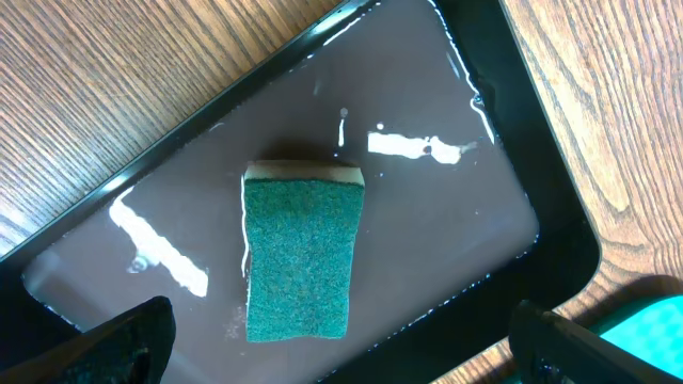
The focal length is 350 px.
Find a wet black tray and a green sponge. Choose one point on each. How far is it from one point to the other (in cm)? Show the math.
Wet black tray: pixel (544, 276), depth ~ 19.9 cm
Green sponge: pixel (302, 195), depth ~ 15.4 cm
Difference in the image plane ~ 14.3 cm
Depth difference = 19.9 - 15.4 = 4.5 cm
Total distance = sqrt(difference in the image plane**2 + depth difference**2) = sqrt(14.3**2 + 4.5**2) = 15.0 cm
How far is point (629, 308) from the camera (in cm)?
24.2
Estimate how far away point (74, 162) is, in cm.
16.7
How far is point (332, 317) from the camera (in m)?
0.179
